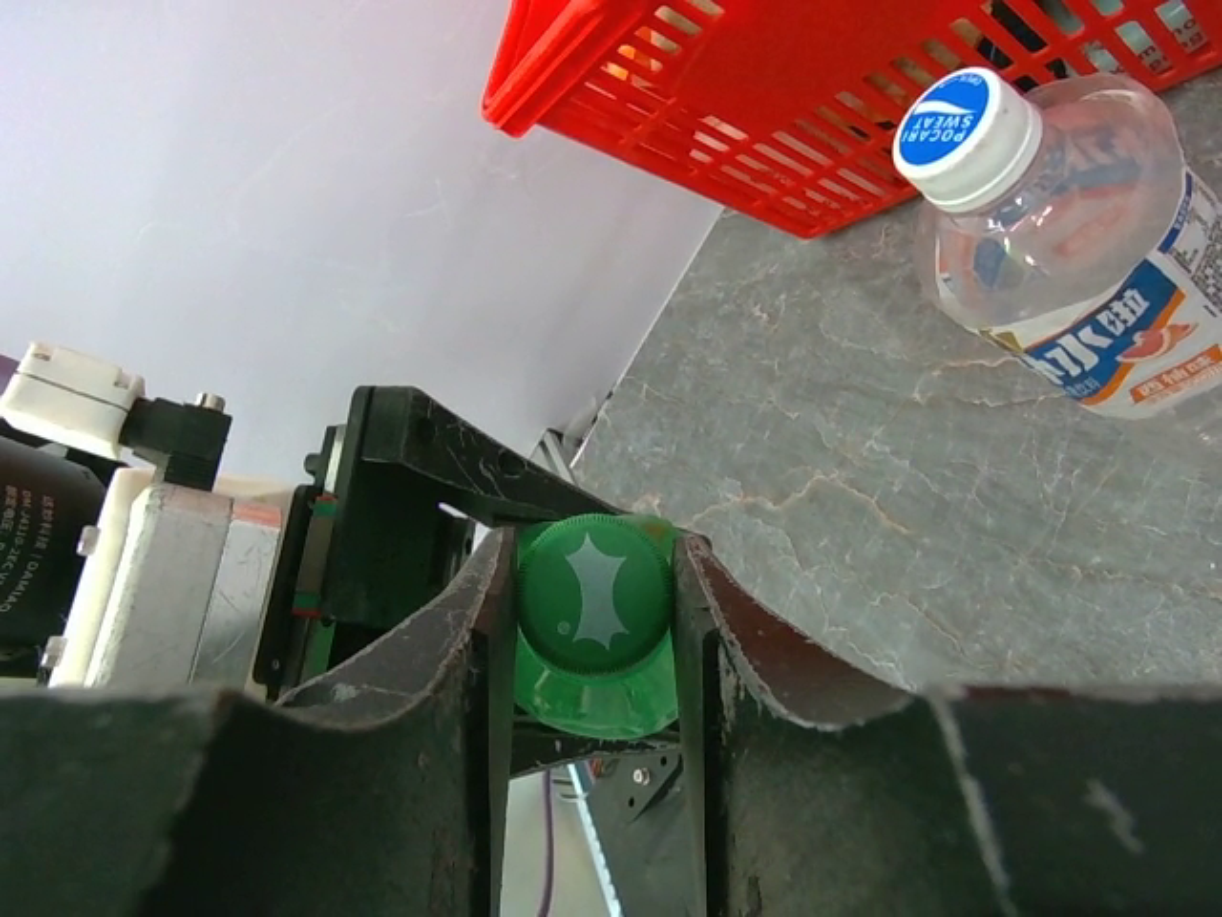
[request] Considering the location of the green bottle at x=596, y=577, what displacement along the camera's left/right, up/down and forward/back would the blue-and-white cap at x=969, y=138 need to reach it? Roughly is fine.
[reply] Left: 0.09 m / down: 0.10 m / back: 0.04 m
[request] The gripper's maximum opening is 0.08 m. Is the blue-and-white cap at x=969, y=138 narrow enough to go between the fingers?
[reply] Yes
